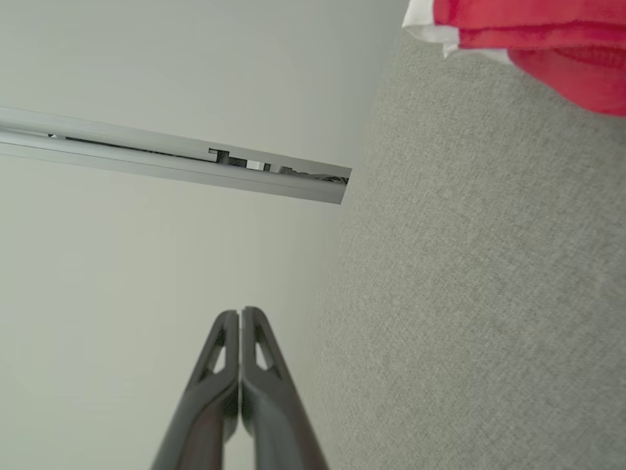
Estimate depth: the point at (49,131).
58.0cm
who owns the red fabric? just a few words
can't tell from the photo
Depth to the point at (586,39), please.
11.4cm
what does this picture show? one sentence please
a gray gripper with its jaws closed is in front of a speckled gray surface with red and white fabric on it, next to a pale wall or panel with a slotted rail.
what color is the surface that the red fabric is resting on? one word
gray
